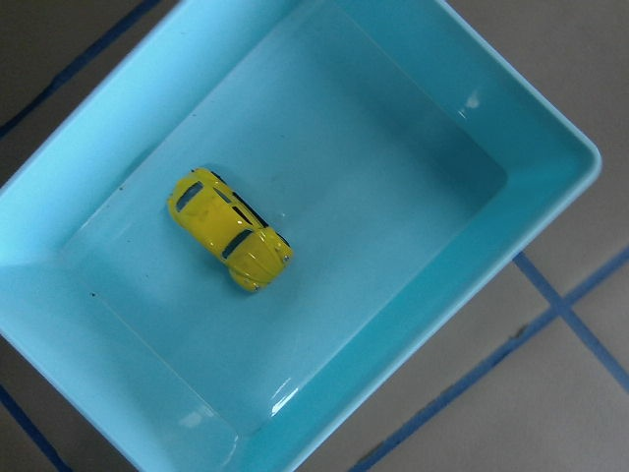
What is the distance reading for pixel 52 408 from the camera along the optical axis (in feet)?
1.240

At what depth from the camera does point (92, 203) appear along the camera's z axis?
35.9 cm

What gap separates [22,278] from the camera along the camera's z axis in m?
0.321

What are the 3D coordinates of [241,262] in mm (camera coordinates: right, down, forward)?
(-56, 21, 341)

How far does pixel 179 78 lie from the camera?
31.9cm

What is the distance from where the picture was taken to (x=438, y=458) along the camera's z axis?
14.57 inches

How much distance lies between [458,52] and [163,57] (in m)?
0.187

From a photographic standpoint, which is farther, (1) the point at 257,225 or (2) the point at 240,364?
(2) the point at 240,364

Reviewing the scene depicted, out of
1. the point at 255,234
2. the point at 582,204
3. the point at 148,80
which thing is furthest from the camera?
the point at 582,204

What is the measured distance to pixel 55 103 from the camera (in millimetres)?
374

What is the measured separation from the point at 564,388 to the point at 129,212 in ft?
1.246

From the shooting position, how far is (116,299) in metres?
0.374

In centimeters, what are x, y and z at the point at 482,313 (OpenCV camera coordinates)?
(13.4, 6.3, 36.5)

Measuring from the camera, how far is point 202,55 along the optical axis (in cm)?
32.0

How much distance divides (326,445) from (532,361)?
180 mm

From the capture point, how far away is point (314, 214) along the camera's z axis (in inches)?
14.42

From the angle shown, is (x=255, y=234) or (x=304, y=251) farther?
(x=304, y=251)

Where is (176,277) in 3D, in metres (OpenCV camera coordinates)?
(-0.114, 0.035, 0.372)

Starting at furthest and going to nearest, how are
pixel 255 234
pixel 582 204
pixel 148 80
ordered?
pixel 582 204, pixel 255 234, pixel 148 80

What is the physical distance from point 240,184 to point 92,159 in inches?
4.25

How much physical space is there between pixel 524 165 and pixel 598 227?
9.1 centimetres

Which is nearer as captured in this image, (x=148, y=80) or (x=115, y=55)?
(x=148, y=80)

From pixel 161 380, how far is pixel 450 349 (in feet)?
0.759
